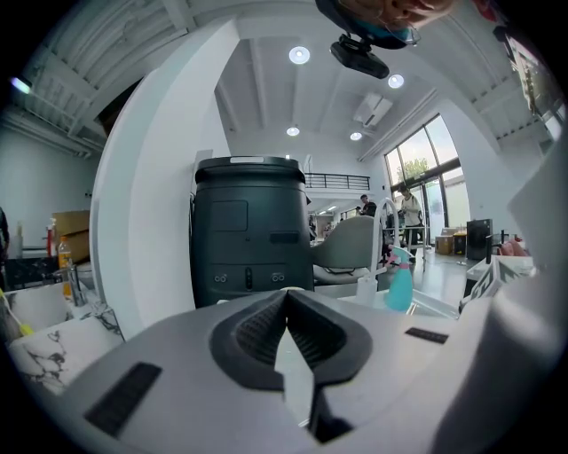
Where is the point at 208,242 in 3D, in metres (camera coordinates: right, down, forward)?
(-0.300, 0.066, 0.487)

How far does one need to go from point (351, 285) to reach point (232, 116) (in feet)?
21.23

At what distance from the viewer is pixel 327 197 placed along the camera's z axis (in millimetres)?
5744

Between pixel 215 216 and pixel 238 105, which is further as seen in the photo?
pixel 238 105

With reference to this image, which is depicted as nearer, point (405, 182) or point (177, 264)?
point (177, 264)

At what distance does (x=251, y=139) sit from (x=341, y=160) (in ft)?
13.58

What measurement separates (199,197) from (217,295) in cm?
41.7

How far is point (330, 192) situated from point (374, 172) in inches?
94.34

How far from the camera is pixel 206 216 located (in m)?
0.50

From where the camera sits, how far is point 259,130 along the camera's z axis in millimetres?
5123

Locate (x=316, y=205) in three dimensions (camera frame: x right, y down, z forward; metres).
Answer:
(1.545, -0.995, 6.250)

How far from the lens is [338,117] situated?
14.109 ft

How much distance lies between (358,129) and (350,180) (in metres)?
2.39

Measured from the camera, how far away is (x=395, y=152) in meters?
4.30

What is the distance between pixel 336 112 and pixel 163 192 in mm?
6232

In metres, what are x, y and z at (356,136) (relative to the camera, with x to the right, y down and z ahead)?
(3.101, -3.834, 4.717)

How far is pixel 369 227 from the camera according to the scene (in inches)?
23.72

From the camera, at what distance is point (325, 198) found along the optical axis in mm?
5793

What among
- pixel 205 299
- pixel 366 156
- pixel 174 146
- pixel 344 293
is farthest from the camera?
pixel 366 156

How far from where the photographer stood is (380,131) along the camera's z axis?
13.377 ft

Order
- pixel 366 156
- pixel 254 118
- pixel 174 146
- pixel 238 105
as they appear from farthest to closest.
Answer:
pixel 366 156
pixel 254 118
pixel 238 105
pixel 174 146

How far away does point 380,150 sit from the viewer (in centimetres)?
476.5

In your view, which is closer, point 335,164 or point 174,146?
point 174,146
